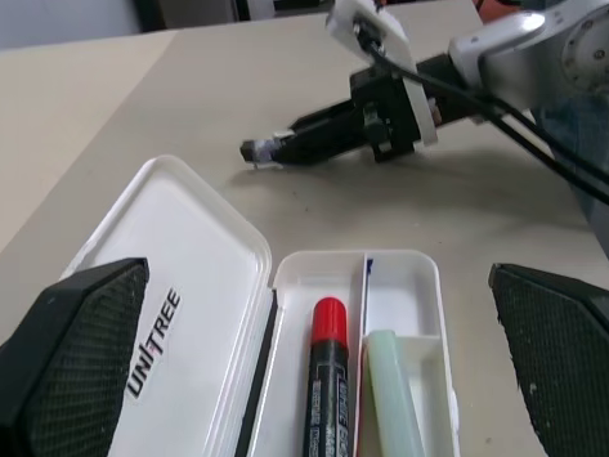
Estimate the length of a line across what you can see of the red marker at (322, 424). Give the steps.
True span ~ 1.7 cm
Edge pixels: (305, 423), (348, 426)
Span in the image = sqrt((348 - 305)**2 + (426 - 423)**2) = 43 px
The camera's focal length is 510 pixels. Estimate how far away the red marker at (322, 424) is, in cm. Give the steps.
Distance from the camera = focal length * true span / span in the image = 510 * 1.7 / 43 = 20.2 cm
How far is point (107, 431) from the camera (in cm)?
7.9
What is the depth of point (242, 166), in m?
0.405
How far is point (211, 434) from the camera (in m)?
0.205
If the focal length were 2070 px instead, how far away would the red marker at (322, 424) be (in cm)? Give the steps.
Distance from the camera = focal length * true span / span in the image = 2070 * 1.7 / 43 = 81.8 cm
